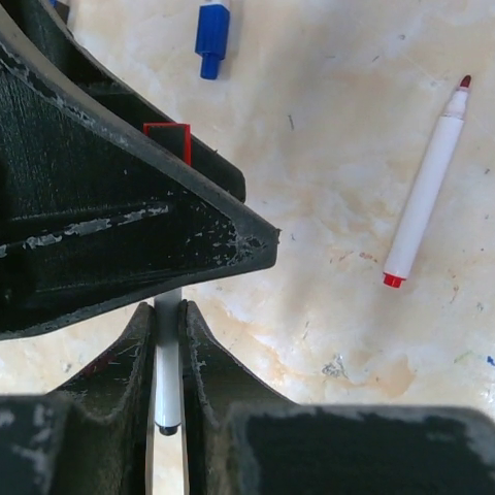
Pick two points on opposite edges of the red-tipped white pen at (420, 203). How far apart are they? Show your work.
Physical size ≈ 8.8 cm
Endpoints: (391, 286), (466, 75)
Size in the image = √((466 - 391)² + (286 - 75)²) = 224 px
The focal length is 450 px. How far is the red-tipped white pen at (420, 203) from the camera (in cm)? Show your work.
Distance from the camera = focal length · physical size / size in the image = 450 · 8.8 / 224 = 17.7 cm
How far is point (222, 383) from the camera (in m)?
0.082
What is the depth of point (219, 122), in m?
0.231
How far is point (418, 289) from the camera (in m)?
0.190
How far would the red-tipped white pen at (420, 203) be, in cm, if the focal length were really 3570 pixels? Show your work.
Distance from the camera = focal length · physical size / size in the image = 3570 · 8.8 / 224 = 140.3 cm
